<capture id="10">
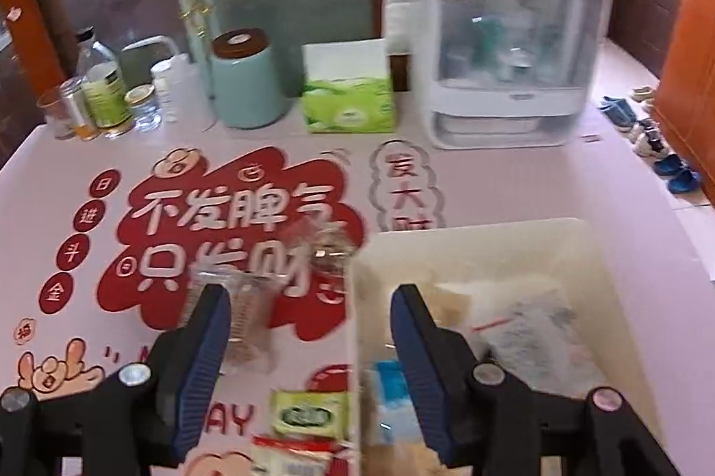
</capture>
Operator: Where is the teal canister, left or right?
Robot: left
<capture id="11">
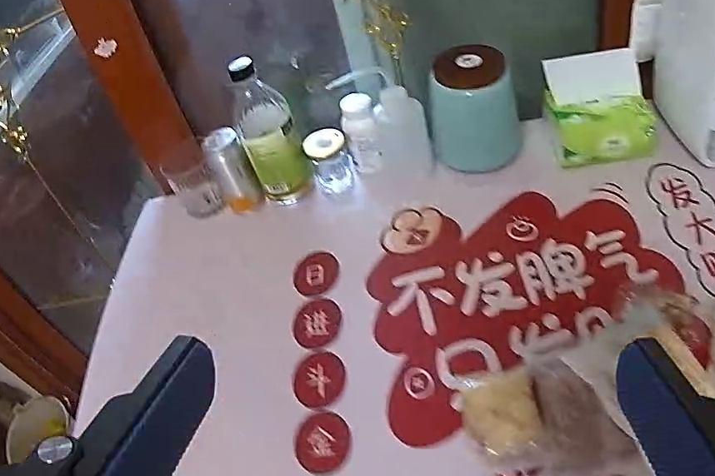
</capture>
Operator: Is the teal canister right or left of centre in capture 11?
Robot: right
